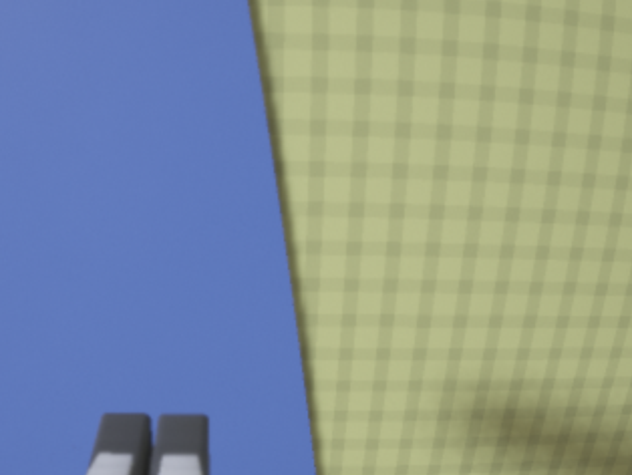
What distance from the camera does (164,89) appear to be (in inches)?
5.25

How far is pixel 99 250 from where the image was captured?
144 millimetres

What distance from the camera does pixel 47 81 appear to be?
0.131 meters

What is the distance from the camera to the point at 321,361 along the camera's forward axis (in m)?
0.160

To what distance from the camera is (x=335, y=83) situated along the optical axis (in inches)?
5.41

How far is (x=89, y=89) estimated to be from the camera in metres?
0.132

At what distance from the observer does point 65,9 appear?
12.6 cm
